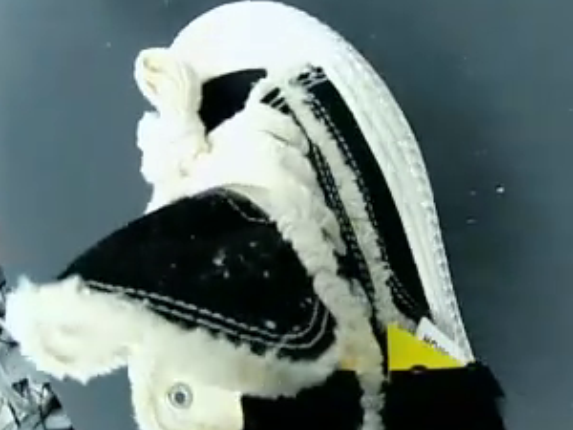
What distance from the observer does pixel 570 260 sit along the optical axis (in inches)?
6.69

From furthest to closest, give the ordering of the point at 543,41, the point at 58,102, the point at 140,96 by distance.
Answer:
the point at 58,102
the point at 140,96
the point at 543,41

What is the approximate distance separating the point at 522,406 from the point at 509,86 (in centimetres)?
17.8

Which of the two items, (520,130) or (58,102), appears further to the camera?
(58,102)

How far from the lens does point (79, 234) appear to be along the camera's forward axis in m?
0.25

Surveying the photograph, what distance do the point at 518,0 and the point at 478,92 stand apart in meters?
0.06

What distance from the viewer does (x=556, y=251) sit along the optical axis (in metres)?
0.17

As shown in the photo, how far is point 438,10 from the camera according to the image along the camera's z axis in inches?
7.09

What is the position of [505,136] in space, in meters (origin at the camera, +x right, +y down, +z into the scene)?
(0.108, -0.038, 0.176)

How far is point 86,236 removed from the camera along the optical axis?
0.806 feet

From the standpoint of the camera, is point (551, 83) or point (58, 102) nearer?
point (551, 83)

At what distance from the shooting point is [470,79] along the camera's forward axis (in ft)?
0.59

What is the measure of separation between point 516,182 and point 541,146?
2.4cm

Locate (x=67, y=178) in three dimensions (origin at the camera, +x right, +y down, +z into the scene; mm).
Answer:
(-153, -20, 248)

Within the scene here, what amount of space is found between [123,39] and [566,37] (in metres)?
0.27

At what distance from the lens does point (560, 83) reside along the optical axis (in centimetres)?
16.5

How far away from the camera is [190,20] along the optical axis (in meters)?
0.22

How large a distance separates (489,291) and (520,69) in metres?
0.12

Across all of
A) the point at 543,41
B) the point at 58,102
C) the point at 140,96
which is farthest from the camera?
the point at 58,102

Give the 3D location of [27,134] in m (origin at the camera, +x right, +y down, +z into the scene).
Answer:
(-0.204, -0.053, 0.260)

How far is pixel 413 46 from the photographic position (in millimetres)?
185

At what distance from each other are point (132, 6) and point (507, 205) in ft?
0.85
